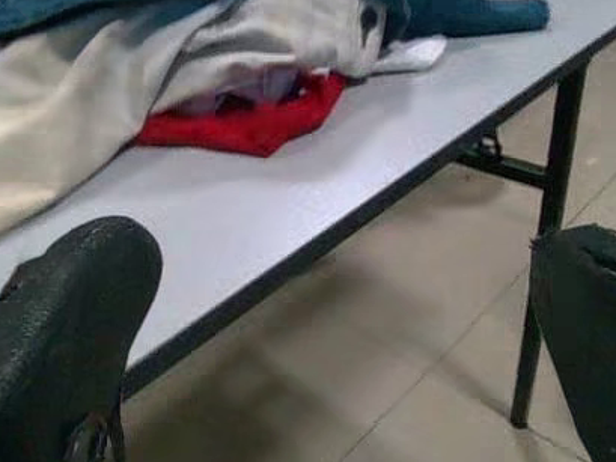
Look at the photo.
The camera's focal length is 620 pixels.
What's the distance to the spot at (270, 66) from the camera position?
Estimated at 16.5 in.
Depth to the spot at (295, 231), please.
I'd say 13.3 in.
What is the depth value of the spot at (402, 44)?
Depth: 20.2 in.
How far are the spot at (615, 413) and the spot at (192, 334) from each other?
Best guess: 9.2 in.
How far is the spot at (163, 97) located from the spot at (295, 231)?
Straight line: 6.4 in.
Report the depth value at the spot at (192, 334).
It's roughly 11.4 in from the lens.
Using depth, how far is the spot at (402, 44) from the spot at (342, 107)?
My estimate is 4.1 in.
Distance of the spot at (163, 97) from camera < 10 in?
nope
